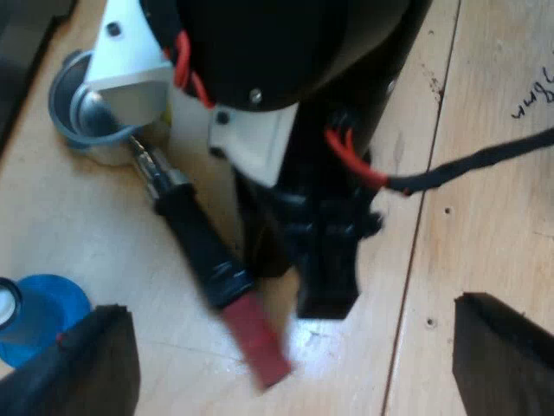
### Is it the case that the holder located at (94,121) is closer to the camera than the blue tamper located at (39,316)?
No.

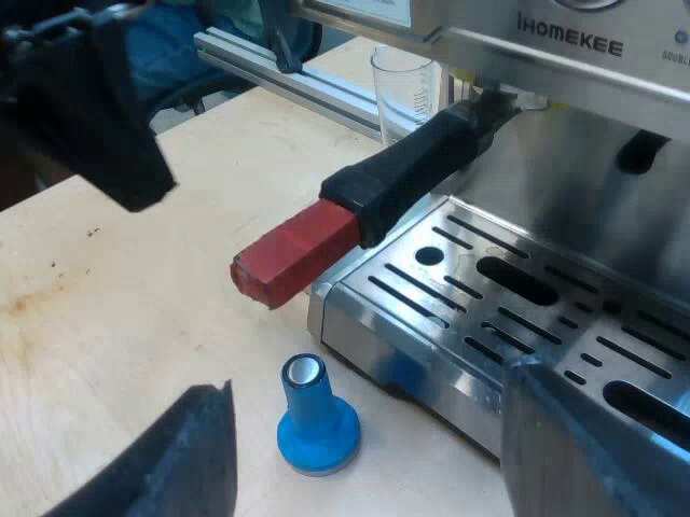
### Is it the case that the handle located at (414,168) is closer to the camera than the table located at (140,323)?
Yes.

